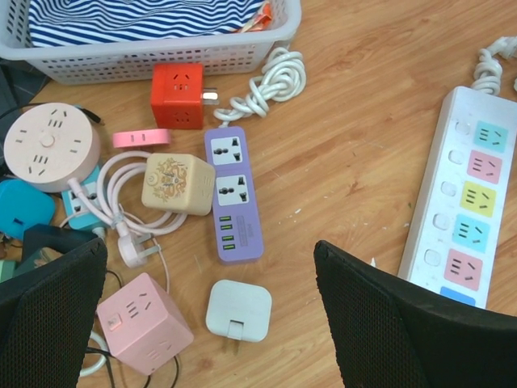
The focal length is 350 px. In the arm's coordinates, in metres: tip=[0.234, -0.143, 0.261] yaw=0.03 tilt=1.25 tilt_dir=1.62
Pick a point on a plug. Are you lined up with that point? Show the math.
Plug: at (181, 96)
Where the gripper would land if lowered vertically: (218, 297)
Offset right in the image ≈ -0.045 m
Offset up in the image ≈ 0.215 m
Image right, in the arm's axes = (cos(yaw), sin(yaw)) = (cos(0.03), sin(0.03)) = (1.000, 0.030)
Image up, in the arm's axes = (-sin(yaw), cos(yaw)) = (-0.030, 1.000)
Move = offset right × image right + offset up × image up = -0.045 × (1.000, 0.030) + 0.215 × (-0.030, 1.000) = (-0.051, 0.214) m
New position = tip + move = (0.234, -0.143) + (-0.051, 0.214) = (0.183, 0.071) m
Distance to move = √((-0.051)² + 0.214²) = 0.220 m
Lined up (within 0.02 m)? 0.220 ≥ 0.02, so no
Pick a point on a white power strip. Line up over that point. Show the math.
White power strip: at (449, 252)
Where the gripper would land if lowered vertically: (218, 297)
Offset right in the image ≈ 0.241 m
Offset up in the image ≈ 0.047 m
Image right, in the arm's axes = (cos(yaw), sin(yaw)) = (cos(0.03), sin(0.03)) = (1.000, 0.030)
Image up, in the arm's axes = (-sin(yaw), cos(yaw)) = (-0.030, 1.000)
Move = offset right × image right + offset up × image up = 0.241 × (1.000, 0.030) + 0.047 × (-0.030, 1.000) = (0.240, 0.054) m
New position = tip + move = (0.234, -0.143) + (0.240, 0.054) = (0.474, -0.089) m
Distance to move = √(0.240² + 0.054²) = 0.246 m
Already lined up (within 0.02 m)? 0.246 ≥ 0.02, so no
